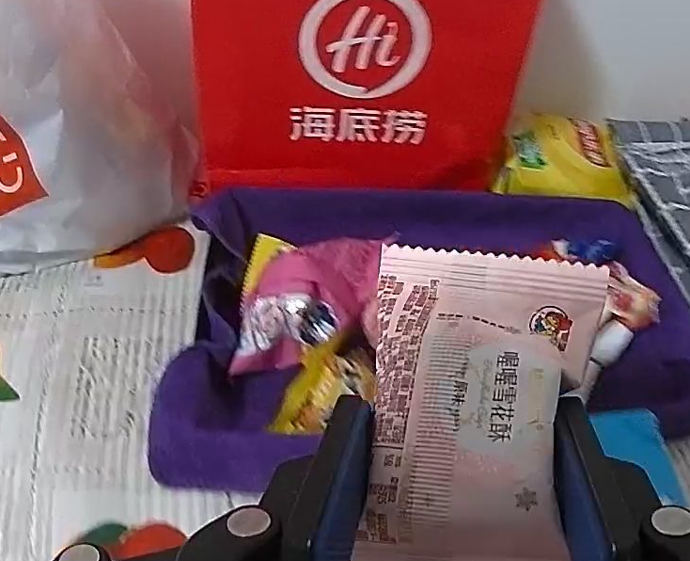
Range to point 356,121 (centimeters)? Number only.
39.7
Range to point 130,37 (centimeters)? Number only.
43.8
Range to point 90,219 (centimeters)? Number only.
38.7
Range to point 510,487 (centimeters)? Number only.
10.3
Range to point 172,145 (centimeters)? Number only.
42.7
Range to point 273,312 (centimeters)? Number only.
33.0
